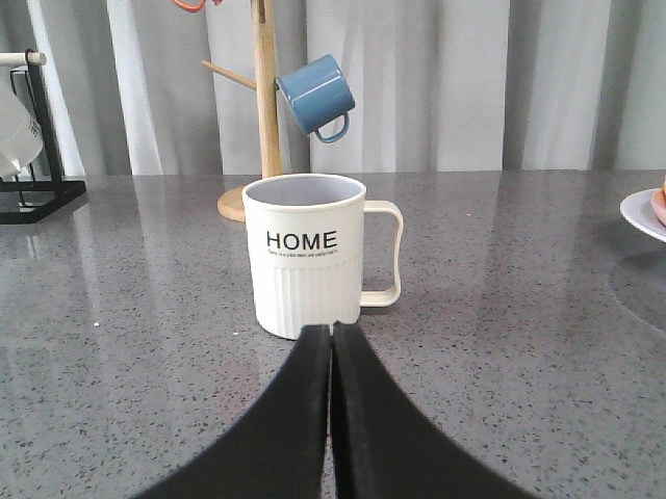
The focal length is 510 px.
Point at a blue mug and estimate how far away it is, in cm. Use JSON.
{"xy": [315, 90], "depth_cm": 54.3}
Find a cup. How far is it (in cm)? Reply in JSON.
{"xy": [304, 217], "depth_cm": 30.4}
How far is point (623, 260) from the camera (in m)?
0.451
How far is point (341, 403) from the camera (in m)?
0.088
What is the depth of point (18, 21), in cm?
72.4
